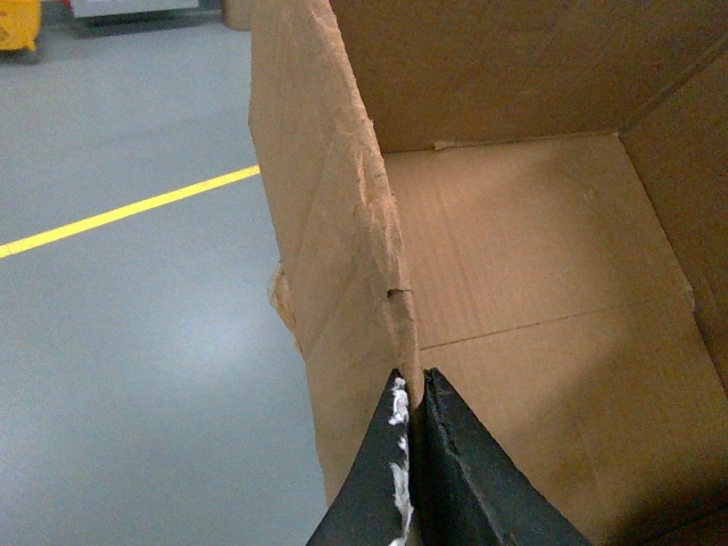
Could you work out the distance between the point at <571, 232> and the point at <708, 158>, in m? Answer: Roughly 0.105m in a straight line.
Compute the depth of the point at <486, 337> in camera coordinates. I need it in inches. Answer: About 11.9in.
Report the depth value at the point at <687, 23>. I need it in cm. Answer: About 28.3cm from the camera.
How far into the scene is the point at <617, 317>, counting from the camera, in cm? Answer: Its depth is about 33.0cm.
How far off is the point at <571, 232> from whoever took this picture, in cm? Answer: It's about 34.7cm away.
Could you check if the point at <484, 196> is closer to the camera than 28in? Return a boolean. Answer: true
